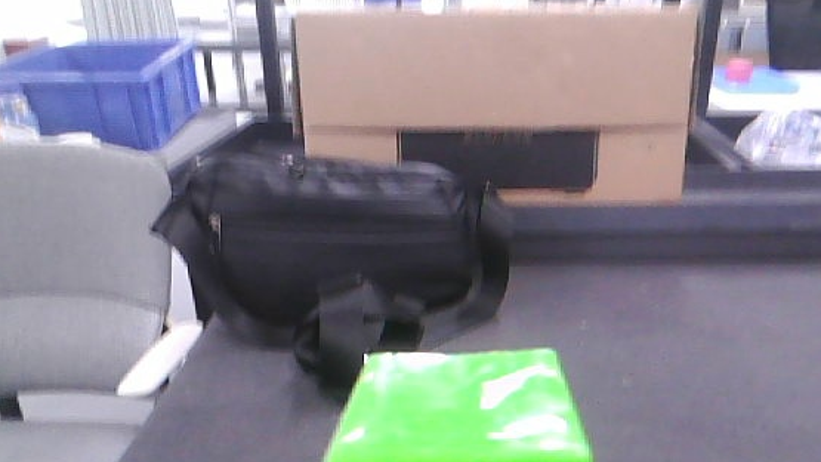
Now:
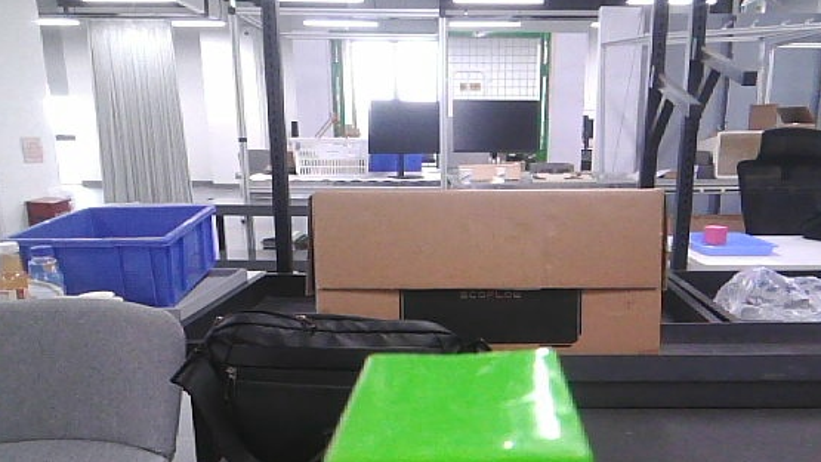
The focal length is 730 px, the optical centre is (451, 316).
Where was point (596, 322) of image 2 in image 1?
[615, 164]
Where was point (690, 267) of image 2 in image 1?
[711, 106]
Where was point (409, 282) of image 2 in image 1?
[406, 119]
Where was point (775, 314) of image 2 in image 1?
[799, 160]
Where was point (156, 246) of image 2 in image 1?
[133, 83]
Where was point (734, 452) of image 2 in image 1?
[756, 306]
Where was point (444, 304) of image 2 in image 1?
[446, 145]
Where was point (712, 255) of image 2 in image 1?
[734, 93]
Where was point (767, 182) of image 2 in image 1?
[797, 12]
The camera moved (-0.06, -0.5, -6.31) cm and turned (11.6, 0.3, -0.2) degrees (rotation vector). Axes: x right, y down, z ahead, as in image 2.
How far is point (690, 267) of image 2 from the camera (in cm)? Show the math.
Match in image 1: (711, 106)
Lens distortion: small
With the camera's turn undone = (711, 106) rotated by (-11.6, -0.3, 0.2) degrees = (698, 260)
Shift in x = 698 - 690 = 8 px, too small to triangulate
Estimated depth ≈ 202.5 cm
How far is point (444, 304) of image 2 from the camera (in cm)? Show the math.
Match in image 1: (446, 145)
Lens distortion: small
With the camera's turn undone = (446, 145) rotated by (-11.6, -0.3, 0.2) degrees = (443, 296)
Shift in y = 296 - 304 = -8 px, too small to triangulate
Estimated depth ≈ 95.3 cm
